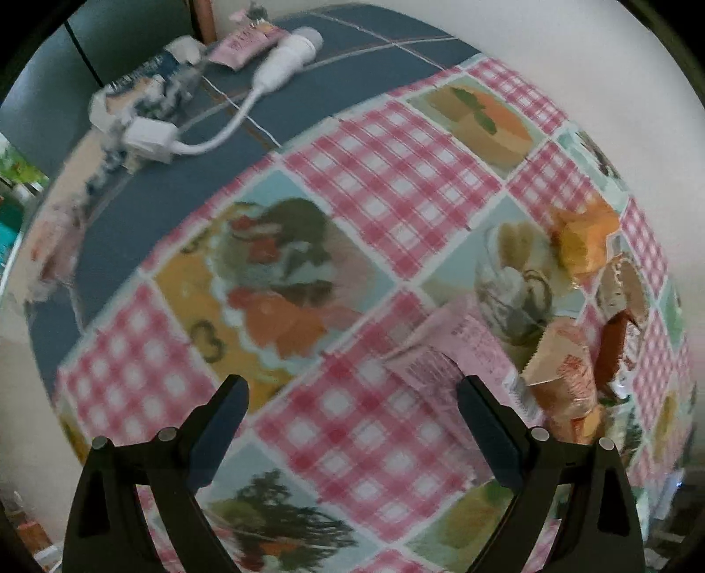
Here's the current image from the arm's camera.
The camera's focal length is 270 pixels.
the depth at the spot at (464, 314)?
Approx. 133 millimetres

Okay, how far behind the spot at (179, 409) does the spot at (309, 191) sit?
Approx. 32 millimetres

Checking: how far is the spot at (464, 314) from the spot at (406, 360)?
Approx. 40 millimetres

What is the distance between the spot at (179, 409) and the spot at (127, 297), measured point to point?
Approx. 86 millimetres

Can you tell me which is farther away, the spot at (205, 214) or the spot at (258, 502)?
The spot at (205, 214)

